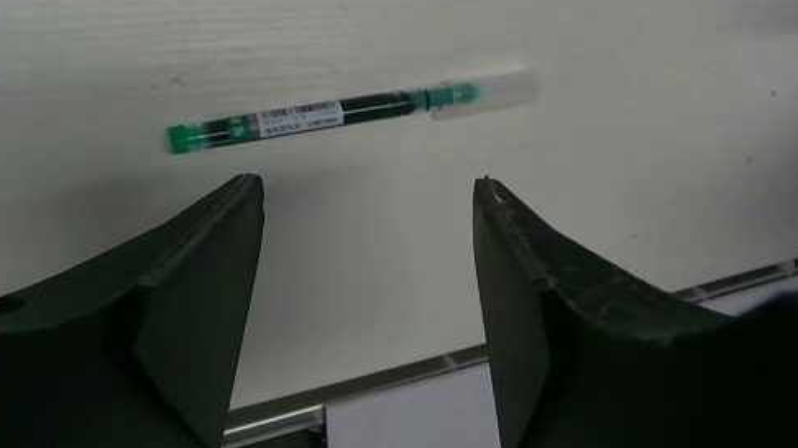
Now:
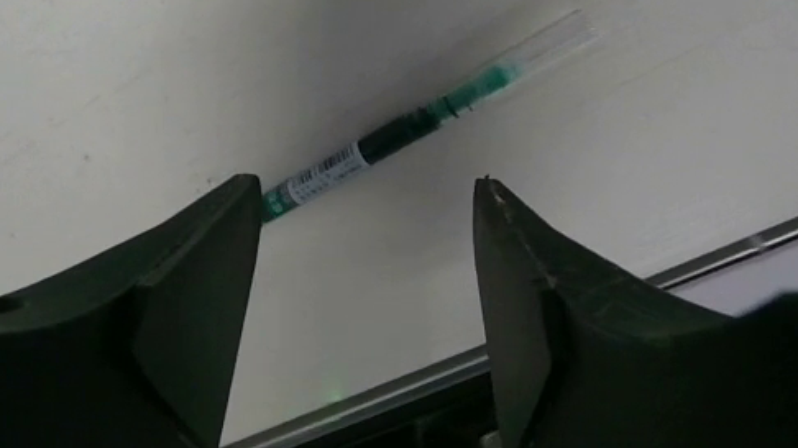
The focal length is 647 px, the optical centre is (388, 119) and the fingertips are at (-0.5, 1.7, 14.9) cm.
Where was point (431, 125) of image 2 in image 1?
[407, 110]
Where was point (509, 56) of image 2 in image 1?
[479, 82]
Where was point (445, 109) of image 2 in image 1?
[424, 101]
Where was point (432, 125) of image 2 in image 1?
[408, 110]
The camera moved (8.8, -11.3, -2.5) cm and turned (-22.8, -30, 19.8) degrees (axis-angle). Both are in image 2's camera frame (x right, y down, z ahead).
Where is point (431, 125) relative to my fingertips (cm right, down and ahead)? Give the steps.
Same point in image 1: (407, 110)
Lens distortion: small
Corrected for the turn = (407, 110) rotated by (22.8, 30, -19.8) degrees = (747, -272)
Disparity in y = -272 − 125 = -397 px
Pixels from centre = -272 − 119 = -391 px
Depth = (focal length × move down − pixels from centre × move ahead) / disparity = (647 × (-11.3) − (-391) × (-2.5)) / (-397) = (-7311.1 − 977.5) / (-397) = -8288.6 / (-397) = 20.9 cm
Right of the camera = (x − centre x) × depth / focal length = (431 − 388) × 20.9 / 647 = 1.4 cm
Down from the camera = (y − centre y) × depth / focal length = (125 − 119) × 20.9 / 647 = 0.2 cm
From the fingertips = (right, down, depth) − fingertips = (1.4, 0.2, 20.9) − (-0.5, 1.7, 14.9) = (1.9, -1.5, 6.0) cm
Between the fingers? no
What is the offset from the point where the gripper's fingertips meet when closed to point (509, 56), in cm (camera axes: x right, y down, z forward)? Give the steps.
Same point in image 1: (479, 82)
Lens distortion: small
Corrected for the turn = (479, 82) rotated by (22.8, 30, -19.8) degrees = (851, -369)
Disparity in y = -369 − 56 = -425 px
Pixels from centre = -369 − 119 = -488 px
Depth = (focal length × move down − pixels from centre × move ahead) / disparity = (647 × (-11.3) − (-488) × (-2.5)) / (-425) = (-7311.1 − 1220) / (-425) = -8531.1 / (-425) = 20.1 cm
Right of the camera = (x − centre x) × depth / focal length = (509 − 388) × 20.1 / 647 = 3.8 cm
Down from the camera = (y − centre y) × depth / focal length = (56 − 119) × 20.1 / 647 = -2.0 cm
From the fingertips = (right, down, depth) − fingertips = (3.8, -2.0, 20.1) − (-0.5, 1.7, 14.9) = (4.3, -3.7, 5.2) cm
Between the fingers? no
